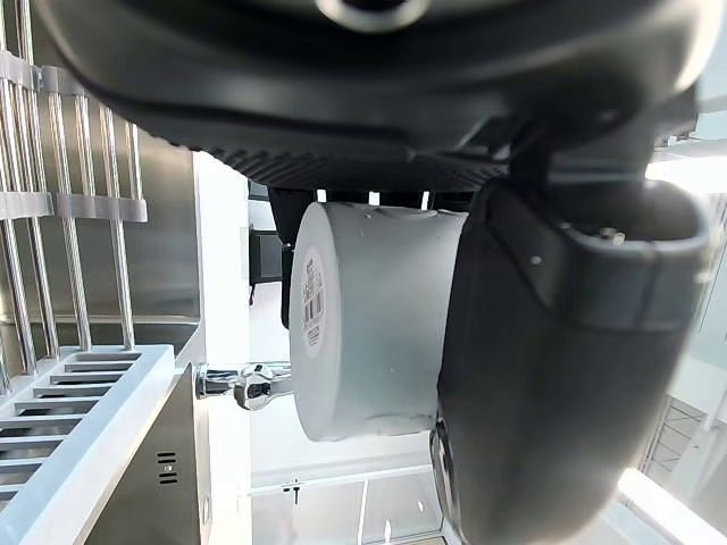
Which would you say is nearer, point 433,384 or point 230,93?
point 230,93

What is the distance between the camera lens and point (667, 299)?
0.142 feet

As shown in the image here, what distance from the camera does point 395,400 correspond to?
0.245ft

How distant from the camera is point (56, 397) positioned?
0.660 ft

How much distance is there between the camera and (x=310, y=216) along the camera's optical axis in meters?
0.09

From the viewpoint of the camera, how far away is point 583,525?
0.06 meters

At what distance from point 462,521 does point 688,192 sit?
0.07 metres

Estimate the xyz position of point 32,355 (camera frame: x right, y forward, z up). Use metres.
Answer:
(-0.217, 0.210, -0.040)

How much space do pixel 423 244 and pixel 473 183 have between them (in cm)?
1.9

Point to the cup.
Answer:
[364,329]

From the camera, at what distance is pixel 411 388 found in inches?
2.94

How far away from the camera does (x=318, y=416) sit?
8.0cm

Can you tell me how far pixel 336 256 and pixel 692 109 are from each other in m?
0.06

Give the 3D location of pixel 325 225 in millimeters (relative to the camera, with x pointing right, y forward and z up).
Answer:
(-13, 80, 16)

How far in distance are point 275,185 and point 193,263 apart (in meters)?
0.35

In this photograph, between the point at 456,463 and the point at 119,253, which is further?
the point at 119,253

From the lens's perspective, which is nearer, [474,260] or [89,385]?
[474,260]

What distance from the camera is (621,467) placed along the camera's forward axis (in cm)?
5.7
